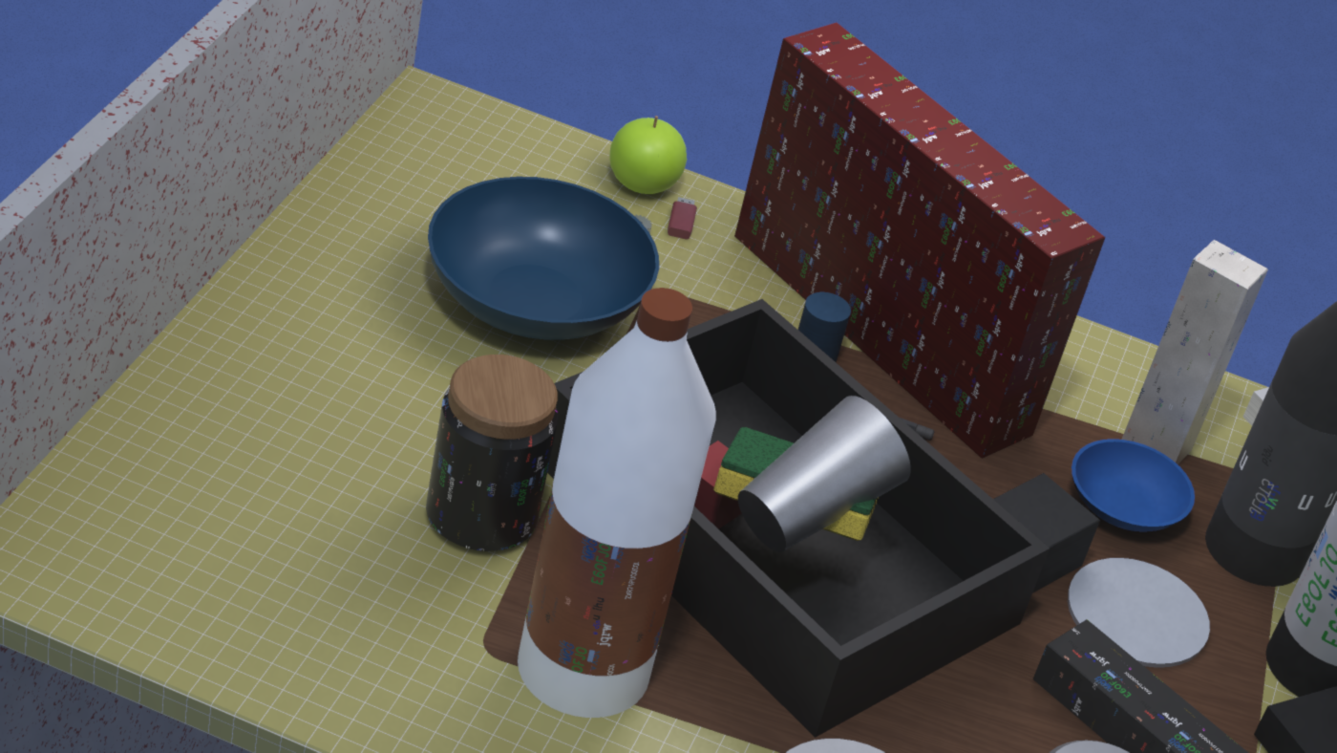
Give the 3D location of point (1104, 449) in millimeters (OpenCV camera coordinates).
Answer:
(328, 55, 1891)

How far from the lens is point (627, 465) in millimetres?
1480

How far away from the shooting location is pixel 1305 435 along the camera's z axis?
5.727 feet

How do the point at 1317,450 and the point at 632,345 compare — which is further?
the point at 1317,450

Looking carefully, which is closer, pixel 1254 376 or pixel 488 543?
pixel 488 543

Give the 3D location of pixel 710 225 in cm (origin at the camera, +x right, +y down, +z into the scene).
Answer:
(3.4, -12.3, 204.8)

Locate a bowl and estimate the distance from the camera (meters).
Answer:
(541, 256), 1.970 meters

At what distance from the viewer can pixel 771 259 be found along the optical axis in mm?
2013

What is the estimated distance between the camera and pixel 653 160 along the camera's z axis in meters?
2.03

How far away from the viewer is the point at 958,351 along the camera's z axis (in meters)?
1.87

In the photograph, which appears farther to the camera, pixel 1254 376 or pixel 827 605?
pixel 1254 376

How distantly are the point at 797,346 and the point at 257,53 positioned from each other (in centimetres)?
44.4

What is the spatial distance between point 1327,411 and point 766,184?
1.609 feet

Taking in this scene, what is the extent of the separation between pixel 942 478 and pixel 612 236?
36.2 cm

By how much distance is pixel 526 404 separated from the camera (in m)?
1.66

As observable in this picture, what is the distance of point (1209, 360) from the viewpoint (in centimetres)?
184.8

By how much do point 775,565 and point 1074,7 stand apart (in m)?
2.33

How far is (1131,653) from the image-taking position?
175.1 centimetres
